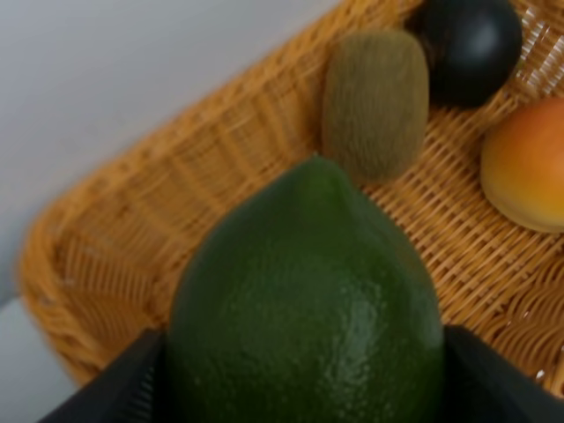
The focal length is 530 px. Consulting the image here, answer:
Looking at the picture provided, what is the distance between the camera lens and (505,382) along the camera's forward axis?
92mm

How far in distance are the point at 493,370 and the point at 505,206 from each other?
0.691 feet

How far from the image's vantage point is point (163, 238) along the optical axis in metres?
0.287

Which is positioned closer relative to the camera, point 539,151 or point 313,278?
point 313,278

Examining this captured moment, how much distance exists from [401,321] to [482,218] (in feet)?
0.727

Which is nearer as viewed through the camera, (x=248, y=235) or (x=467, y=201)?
(x=248, y=235)

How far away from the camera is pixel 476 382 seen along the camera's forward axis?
0.315ft

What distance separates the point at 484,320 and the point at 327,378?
0.688ft

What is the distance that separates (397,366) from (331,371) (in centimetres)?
1.2

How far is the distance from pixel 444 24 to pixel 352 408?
0.246 meters

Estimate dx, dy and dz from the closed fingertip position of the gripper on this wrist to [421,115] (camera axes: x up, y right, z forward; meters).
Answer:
(0.079, 0.064, 0.144)

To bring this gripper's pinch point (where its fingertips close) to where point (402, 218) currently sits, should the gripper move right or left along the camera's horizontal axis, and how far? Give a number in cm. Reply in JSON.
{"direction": "right", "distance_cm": 6.1}

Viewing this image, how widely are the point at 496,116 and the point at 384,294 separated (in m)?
0.265

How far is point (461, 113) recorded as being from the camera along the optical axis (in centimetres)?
32.8

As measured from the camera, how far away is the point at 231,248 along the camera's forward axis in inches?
4.06

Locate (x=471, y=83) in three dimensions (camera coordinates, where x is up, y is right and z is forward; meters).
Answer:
(0.071, 0.101, 0.295)

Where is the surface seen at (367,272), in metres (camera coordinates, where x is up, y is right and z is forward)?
(-0.011, 0.014, 0.096)

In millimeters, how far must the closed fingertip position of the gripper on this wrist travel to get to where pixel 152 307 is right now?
172

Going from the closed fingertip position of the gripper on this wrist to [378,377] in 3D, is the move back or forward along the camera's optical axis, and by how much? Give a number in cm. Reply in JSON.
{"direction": "back", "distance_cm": 3.2}

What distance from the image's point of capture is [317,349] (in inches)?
3.52

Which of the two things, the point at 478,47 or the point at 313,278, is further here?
the point at 478,47

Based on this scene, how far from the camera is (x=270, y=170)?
0.310m

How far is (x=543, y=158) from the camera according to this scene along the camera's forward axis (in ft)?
0.862

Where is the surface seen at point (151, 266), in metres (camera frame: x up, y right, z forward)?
(-0.028, -0.072, 0.286)

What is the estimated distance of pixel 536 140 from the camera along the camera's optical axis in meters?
0.267
